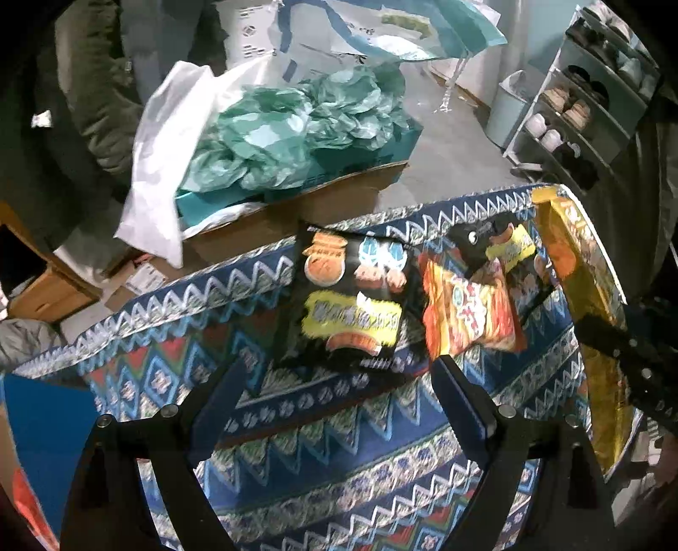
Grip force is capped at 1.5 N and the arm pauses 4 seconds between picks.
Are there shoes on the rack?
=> Yes, several pairs
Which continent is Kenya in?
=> Kenya is in Africa.
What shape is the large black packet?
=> Roughly rectangular
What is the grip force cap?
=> The grip force is capped at 1.5 N.
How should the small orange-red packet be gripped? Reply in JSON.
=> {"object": "small orange-red packet", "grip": "gentle pinch", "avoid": "squeezing hard, which could crush the contents or burst the packet"}
From where this photo was taken, how far away is the patterned tablecloth near (330,427)? No need to be exact.
=> Around 16 cm.
Depth reading at pixel (291,98)? No need to be exact.
=> Around 23 cm.
